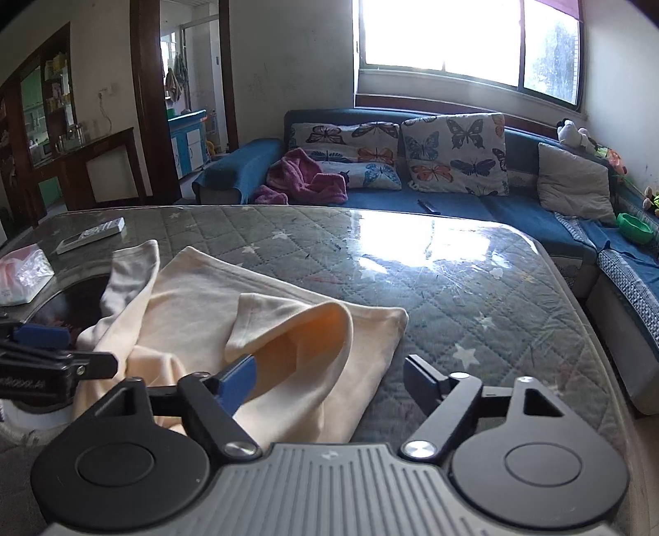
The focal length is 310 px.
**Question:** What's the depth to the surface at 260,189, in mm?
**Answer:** 1280 mm

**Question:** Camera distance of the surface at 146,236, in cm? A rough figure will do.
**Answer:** 44 cm

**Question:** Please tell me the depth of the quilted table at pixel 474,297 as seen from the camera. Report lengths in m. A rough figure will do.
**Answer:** 0.31 m

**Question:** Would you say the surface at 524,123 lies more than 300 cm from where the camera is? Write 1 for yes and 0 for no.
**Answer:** 0

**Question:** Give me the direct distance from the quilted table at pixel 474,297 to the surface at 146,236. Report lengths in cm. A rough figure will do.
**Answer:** 49 cm

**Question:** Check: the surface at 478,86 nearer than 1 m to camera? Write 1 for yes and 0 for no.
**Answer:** 0

